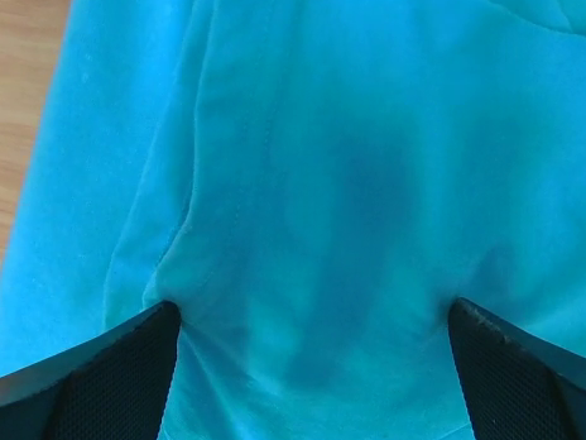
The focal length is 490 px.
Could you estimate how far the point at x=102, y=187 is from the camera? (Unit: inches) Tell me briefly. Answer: The point at x=102, y=187 sits 5.7 in from the camera.
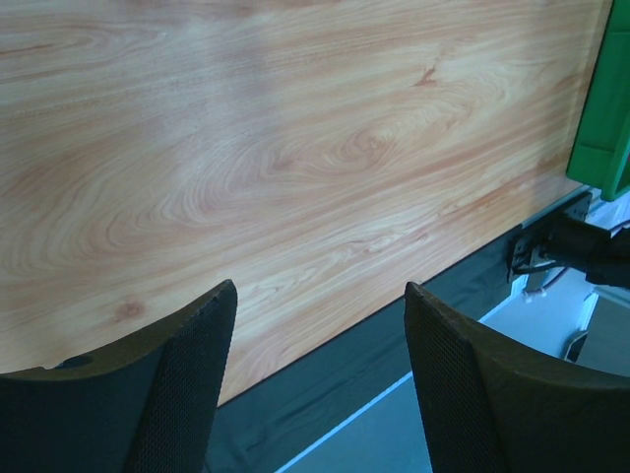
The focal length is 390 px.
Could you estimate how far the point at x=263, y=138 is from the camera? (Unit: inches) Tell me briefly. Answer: The point at x=263, y=138 sits 9.1 in from the camera.
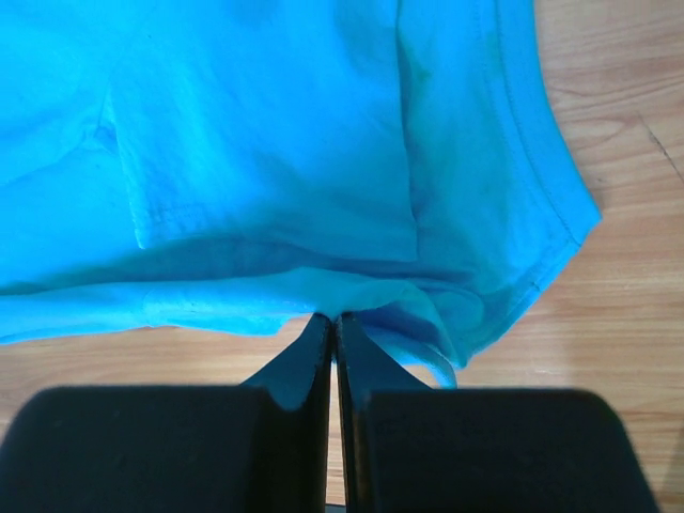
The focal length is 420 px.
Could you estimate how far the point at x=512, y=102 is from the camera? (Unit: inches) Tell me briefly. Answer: The point at x=512, y=102 sits 6.9 in from the camera.
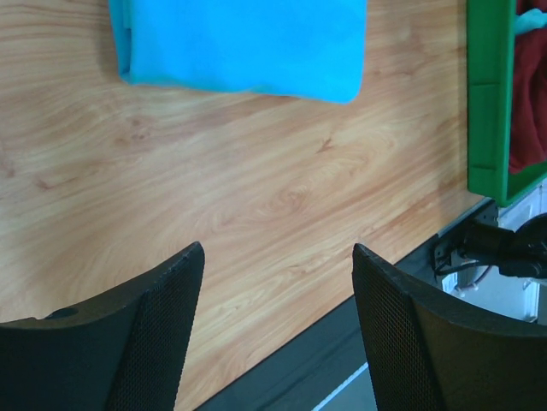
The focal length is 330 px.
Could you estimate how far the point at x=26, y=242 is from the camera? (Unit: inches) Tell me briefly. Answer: The point at x=26, y=242 sits 9.1 in from the camera.
